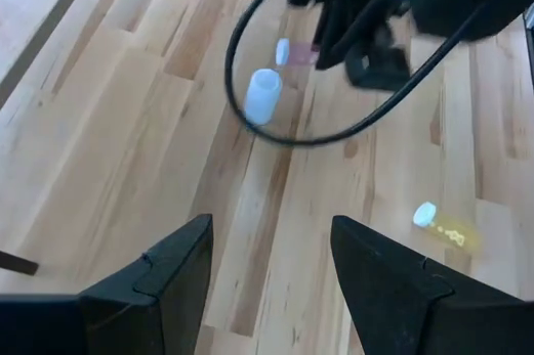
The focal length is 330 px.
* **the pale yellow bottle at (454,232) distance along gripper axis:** 22.2 centimeters
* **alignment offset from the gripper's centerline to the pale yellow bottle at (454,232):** right by 21.6 centimeters, down by 12.9 centimeters
